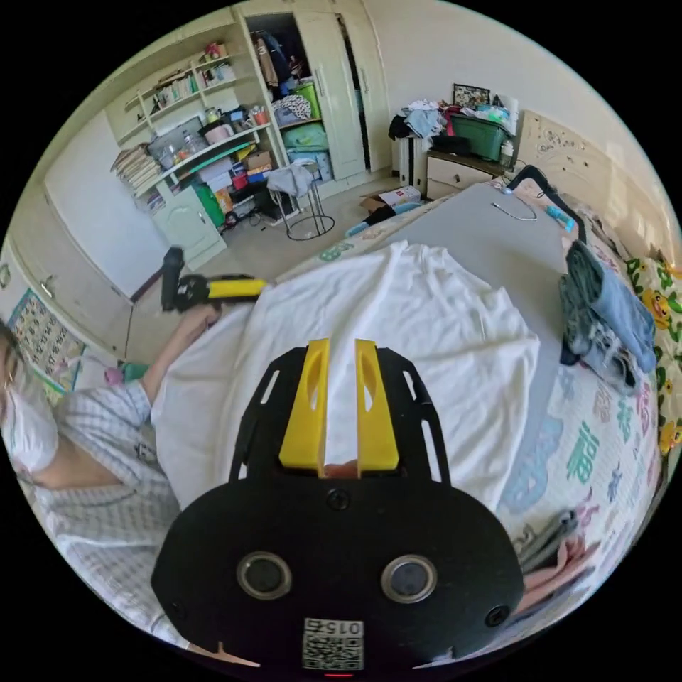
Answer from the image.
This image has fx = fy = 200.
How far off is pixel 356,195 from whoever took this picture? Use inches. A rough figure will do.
about 78 in
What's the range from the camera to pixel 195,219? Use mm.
about 1456 mm
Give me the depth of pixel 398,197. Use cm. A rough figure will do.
about 144 cm
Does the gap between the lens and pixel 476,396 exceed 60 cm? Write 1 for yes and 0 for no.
0
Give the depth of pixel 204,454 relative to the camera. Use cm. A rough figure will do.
about 27 cm
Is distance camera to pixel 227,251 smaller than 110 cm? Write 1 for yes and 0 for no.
0
